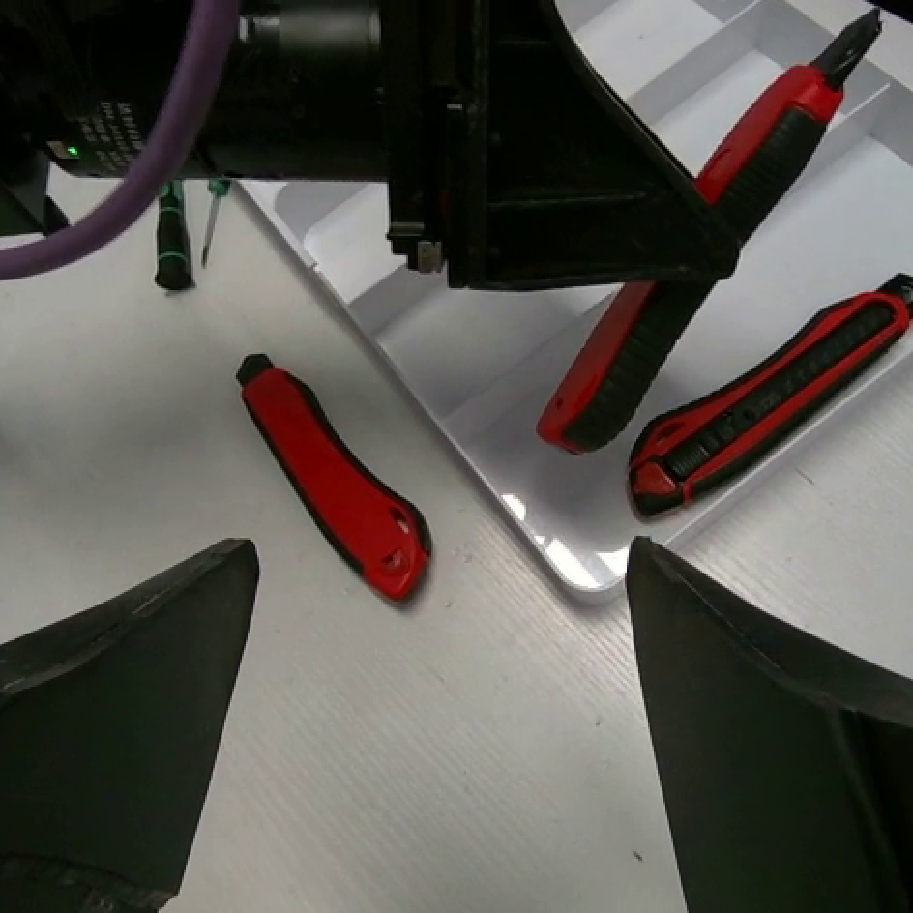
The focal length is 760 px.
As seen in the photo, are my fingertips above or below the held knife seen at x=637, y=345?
below
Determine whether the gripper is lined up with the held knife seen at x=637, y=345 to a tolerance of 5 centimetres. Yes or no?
no
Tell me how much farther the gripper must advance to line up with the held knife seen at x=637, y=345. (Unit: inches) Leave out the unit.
4.2
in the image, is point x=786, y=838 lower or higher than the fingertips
lower
